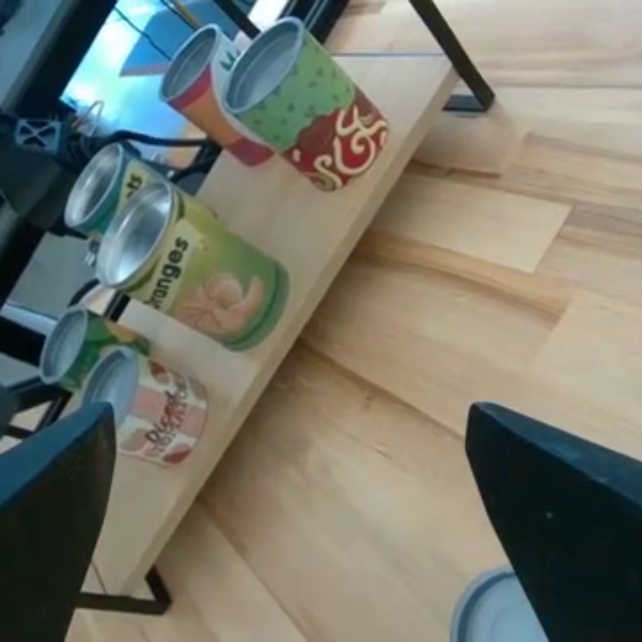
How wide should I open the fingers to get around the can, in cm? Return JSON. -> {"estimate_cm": 6.2}
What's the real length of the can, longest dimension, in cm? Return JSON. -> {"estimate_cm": 11.8}
